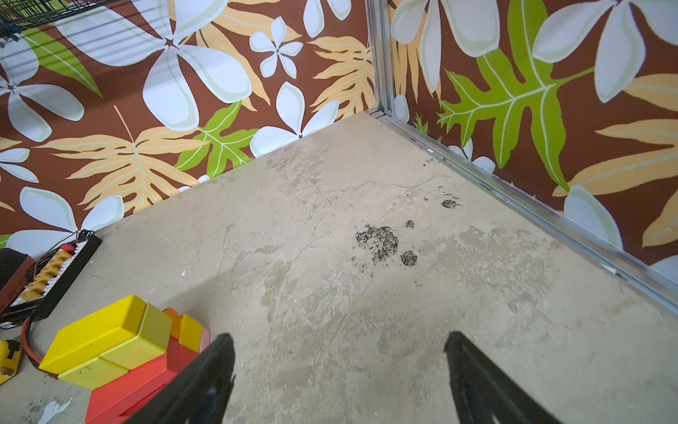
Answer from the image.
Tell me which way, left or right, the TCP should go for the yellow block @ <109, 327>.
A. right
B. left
B
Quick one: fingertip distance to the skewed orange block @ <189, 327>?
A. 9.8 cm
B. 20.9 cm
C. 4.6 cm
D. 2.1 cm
B
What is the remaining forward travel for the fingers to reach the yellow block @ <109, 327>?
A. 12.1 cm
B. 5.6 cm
B
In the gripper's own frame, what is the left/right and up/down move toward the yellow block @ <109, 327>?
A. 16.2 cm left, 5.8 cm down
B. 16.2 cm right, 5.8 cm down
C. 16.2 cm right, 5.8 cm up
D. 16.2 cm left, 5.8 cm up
A
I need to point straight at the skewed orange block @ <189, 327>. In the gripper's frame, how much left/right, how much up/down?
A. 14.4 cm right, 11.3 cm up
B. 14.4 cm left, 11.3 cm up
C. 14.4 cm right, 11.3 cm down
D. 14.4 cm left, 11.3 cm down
D
